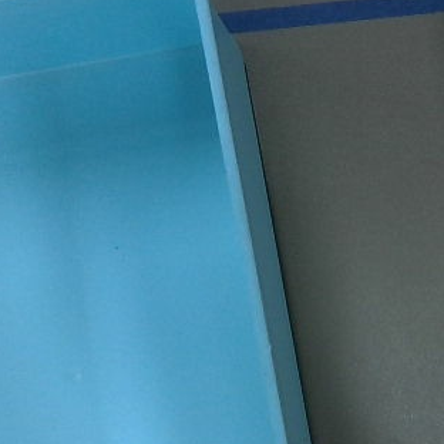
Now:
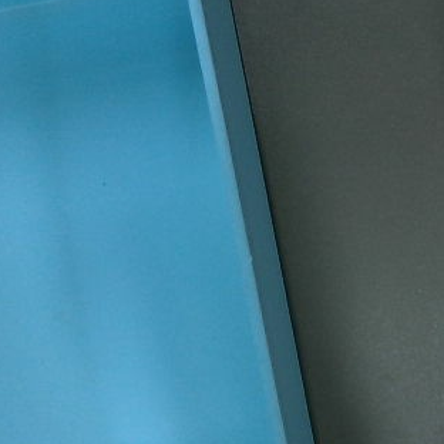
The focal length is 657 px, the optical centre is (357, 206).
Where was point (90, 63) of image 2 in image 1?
[104, 127]
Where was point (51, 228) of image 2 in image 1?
[62, 288]
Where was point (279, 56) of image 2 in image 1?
[291, 123]
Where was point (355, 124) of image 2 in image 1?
[365, 191]
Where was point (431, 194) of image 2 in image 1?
[440, 260]
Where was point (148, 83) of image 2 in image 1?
[161, 147]
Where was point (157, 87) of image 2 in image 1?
[170, 152]
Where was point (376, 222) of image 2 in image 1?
[384, 287]
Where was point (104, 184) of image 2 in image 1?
[116, 246]
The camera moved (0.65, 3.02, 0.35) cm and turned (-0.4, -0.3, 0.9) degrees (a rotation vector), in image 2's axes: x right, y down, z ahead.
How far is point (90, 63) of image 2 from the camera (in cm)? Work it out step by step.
Match in image 1: (104, 127)
Lens distortion: small
Corrected for the turn = (104, 127) rotated by (0.4, 0.3, -0.9) degrees = (106, 126)
Disparity in y = 126 − 63 = 63 px
Pixels from centre = 126 − 206 = -80 px
Depth = (focal length × move down − pixels from centre × move ahead) / disparity = (657 × 3.02 − (-80) × 0.35) / 63 = (1984.14 − (-28)) / 63 = 2012.14 / 63 = 31.9 cm
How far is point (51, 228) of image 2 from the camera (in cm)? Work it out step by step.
Match in image 1: (62, 288)
Lens distortion: small
Corrected for the turn = (62, 288) rotated by (0.4, 0.3, -0.9) degrees = (68, 288)
Disparity in y = 288 − 228 = 60 px
Pixels from centre = 288 − 206 = 82 px
Depth = (focal length × move down − pixels from centre × move ahead) / disparity = (657 × 3.02 − 82 × 0.35) / 60 = (1984.14 − 28.7) / 60 = 1955.44 / 60 = 32.6 cm
